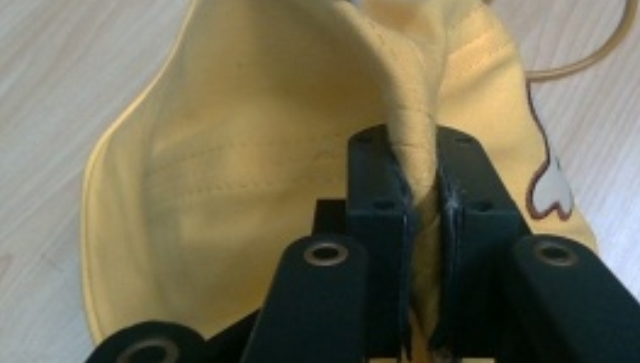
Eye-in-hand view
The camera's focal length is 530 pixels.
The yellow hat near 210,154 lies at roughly 0.149 metres from the camera.
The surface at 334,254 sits 0.076 metres from the camera.
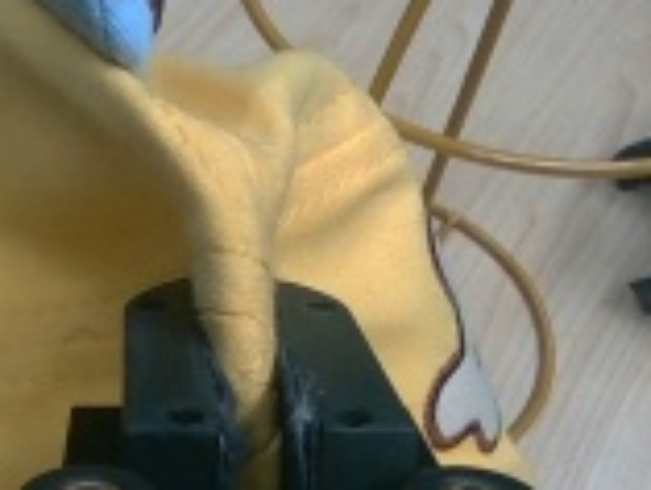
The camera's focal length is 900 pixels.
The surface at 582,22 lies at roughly 0.613 metres from the camera.
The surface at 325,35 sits 0.560 metres from the camera.
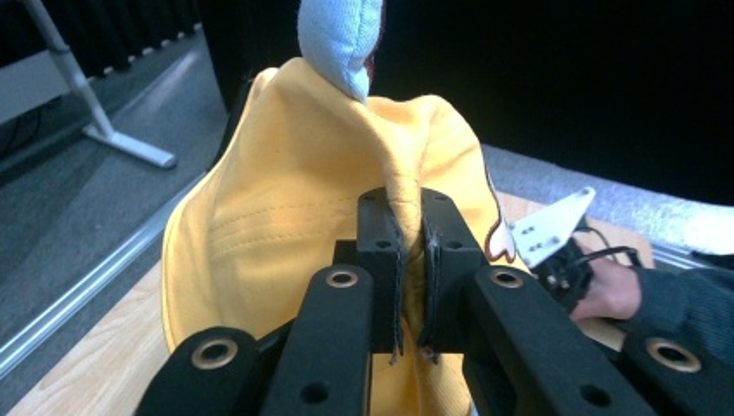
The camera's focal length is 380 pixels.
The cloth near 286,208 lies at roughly 0.137 metres from the camera.
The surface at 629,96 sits 1.034 metres from the camera.
